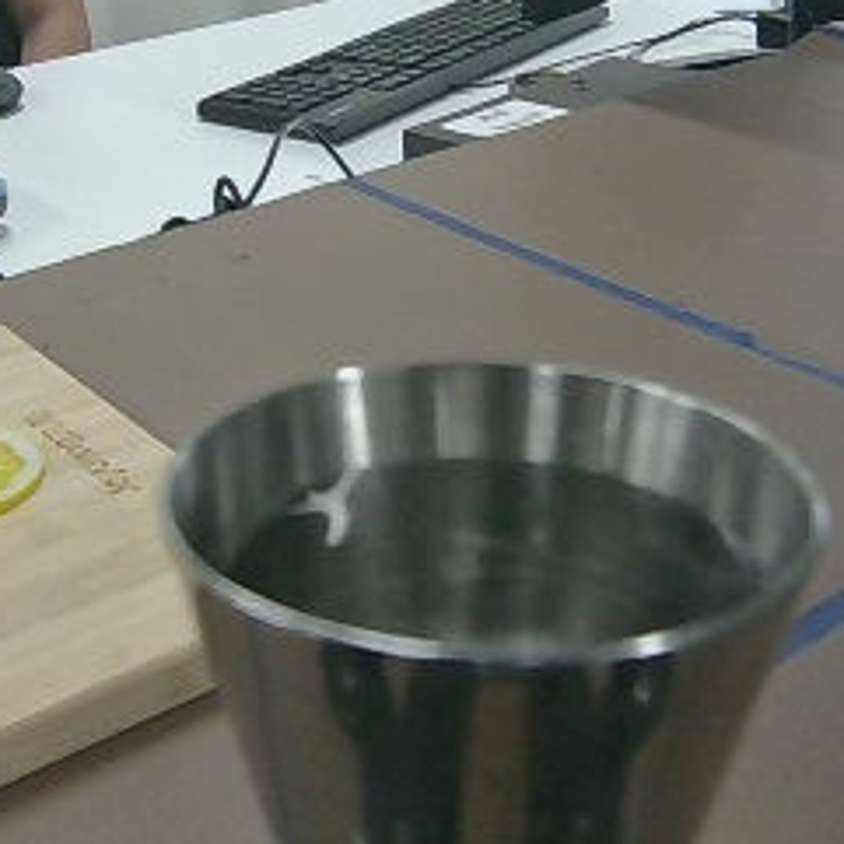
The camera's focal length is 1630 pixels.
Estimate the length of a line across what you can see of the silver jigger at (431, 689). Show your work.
Actual size ≈ 3.6 cm
Edges: (222, 689), (758, 689)
Size in pixels = 758 - 222 = 536 px
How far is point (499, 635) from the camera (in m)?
0.142
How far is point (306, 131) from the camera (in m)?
1.246
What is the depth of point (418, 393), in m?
0.142
